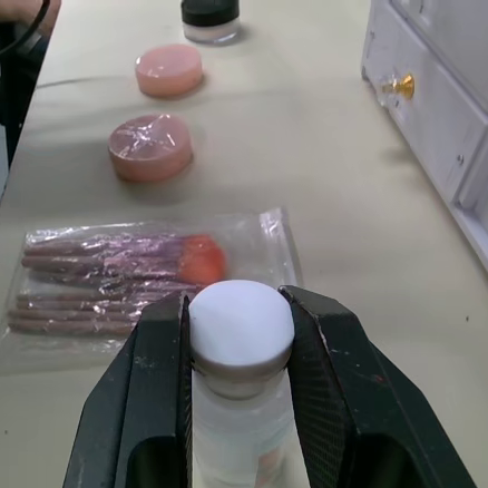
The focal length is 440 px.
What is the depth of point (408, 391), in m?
0.06
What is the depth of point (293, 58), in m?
0.36
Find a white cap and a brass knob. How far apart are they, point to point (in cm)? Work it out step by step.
White cap: at (242, 318), depth: about 8.5 cm
Brass knob: at (402, 86), depth: about 24.8 cm
Difference in the image plane: about 15.6 cm
Depth difference = 24.8 - 8.5 = 16.3 cm
Straight-line distance = sqrt(difference in the image plane^2 + depth difference^2) = sqrt(15.6^2 + 16.3^2) = 22.6 cm
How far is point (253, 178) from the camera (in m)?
0.27
